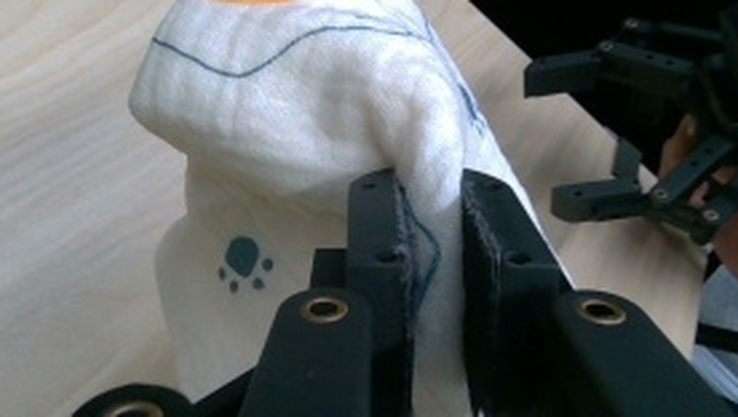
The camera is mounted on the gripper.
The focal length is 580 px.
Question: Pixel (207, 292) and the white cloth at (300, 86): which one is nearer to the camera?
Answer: Looks like the white cloth at (300, 86).

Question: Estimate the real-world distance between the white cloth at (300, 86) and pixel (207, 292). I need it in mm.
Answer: I'd say 75 mm.

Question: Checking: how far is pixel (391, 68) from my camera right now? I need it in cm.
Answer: That's 10.6 cm.

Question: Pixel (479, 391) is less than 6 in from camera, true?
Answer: yes

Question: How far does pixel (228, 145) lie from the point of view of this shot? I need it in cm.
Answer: Around 11.8 cm.

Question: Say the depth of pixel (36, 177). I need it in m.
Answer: Pixel (36, 177) sits about 0.211 m away.

